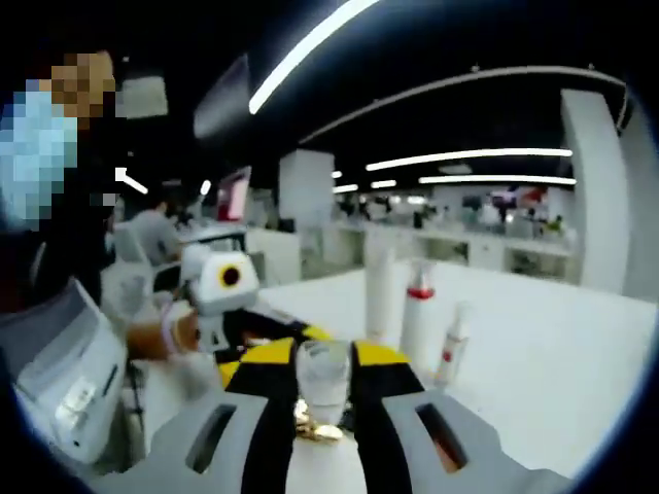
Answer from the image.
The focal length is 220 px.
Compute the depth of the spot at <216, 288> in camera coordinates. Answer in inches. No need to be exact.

8 in

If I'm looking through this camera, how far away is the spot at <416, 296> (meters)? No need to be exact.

0.28 m

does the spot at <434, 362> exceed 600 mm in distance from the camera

no

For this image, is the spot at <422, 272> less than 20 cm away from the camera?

no

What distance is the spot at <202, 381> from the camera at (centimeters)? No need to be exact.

25 cm

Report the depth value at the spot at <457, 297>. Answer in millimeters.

550 mm

